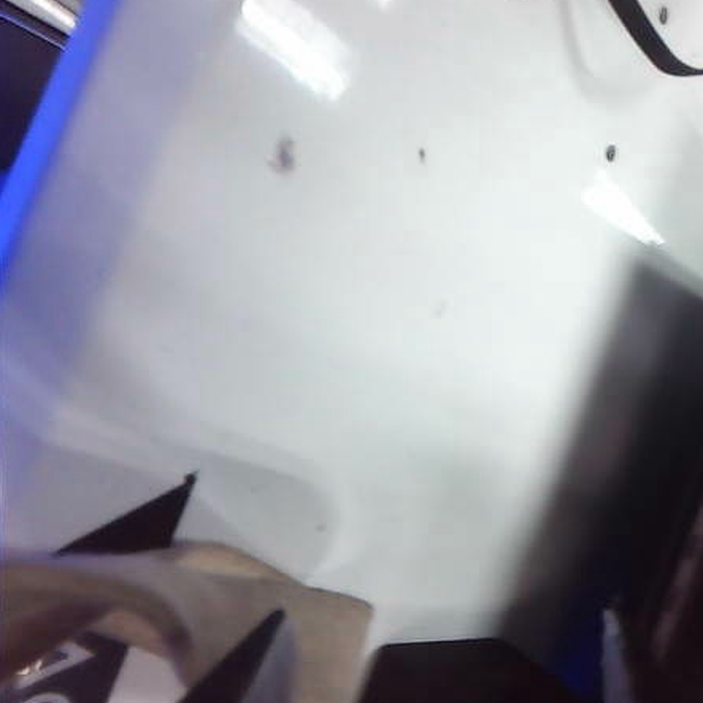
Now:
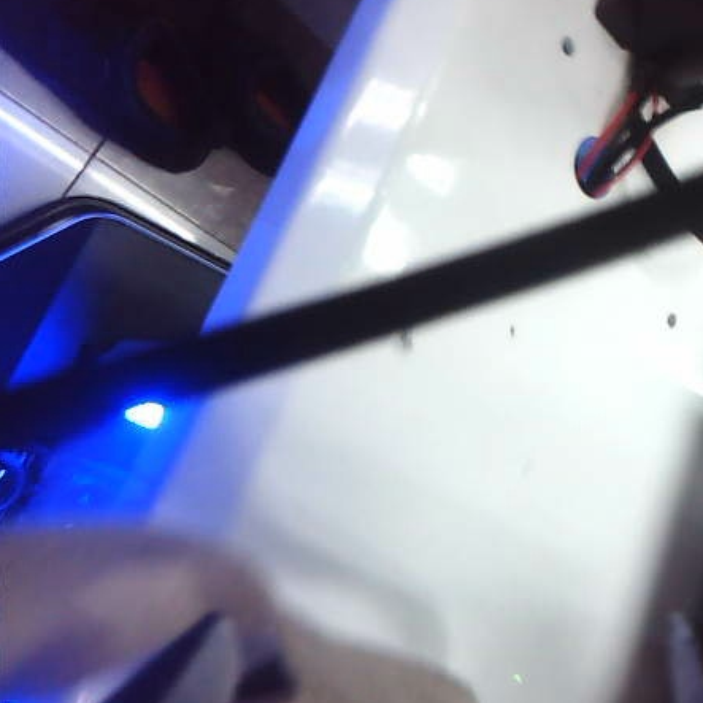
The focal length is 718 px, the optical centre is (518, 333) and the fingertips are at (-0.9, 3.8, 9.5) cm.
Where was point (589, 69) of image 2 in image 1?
out of view
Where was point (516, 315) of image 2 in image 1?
[427, 135]
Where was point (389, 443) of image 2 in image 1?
[269, 278]
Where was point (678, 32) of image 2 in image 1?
out of view
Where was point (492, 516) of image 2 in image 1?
[396, 363]
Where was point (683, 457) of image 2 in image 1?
[613, 302]
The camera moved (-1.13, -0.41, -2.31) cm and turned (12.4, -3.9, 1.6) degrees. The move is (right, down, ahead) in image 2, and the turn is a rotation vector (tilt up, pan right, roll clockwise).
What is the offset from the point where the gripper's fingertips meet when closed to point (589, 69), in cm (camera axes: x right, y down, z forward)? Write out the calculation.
In image 1: out of view, so can't triangulate
Depth by eye ≈ 23.0 cm
Right of the camera = (x - centre x) · depth / focal length = (589 - 518) · 23.0 / 718 = 2.3 cm
Down from the camera = (y - centre y) · depth / focal length = (69 - 333) · 23.0 / 718 = -8.5 cm
From the fingertips = (right, down, depth) - fingertips = (2.3, -8.5, 23.0) - (-0.9, 3.8, 9.5) = (3.2, -12.3, 13.5) cm
Is that point where the fingertips would close? no
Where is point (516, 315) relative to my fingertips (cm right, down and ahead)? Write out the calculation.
In image 1: (427, 135)
Lens distortion: small
With the camera's turn undone = (427, 135) rotated by (-12.4, 3.9, -1.6) degrees = (476, 298)
Disparity in x = 476 - 516 = -40 px
Pixels from centre = 476 - 518 = -42 px
Depth = (focal length · move right - pixels from centre · move ahead) / disparity = (718 · (-1.13) - (-42) · (-2.31)) / (-40) = (-811.34 - 97.02) / (-40) = -908.36 / (-40) = 22.7 cm
Right of the camera = (x - centre x) · depth / focal length = (516 - 518) · 22.7 / 718 = -0.1 cm
Down from the camera = (y - centre y) · depth / focal length = (315 - 333) · 22.7 / 718 = -0.6 cm
From the fingertips = (right, down, depth) - fingertips = (-0.1, -0.6, 22.7) - (-0.9, 3.8, 9.5) = (0.8, -4.4, 13.2) cm
Is that point where the fingertips would close? no
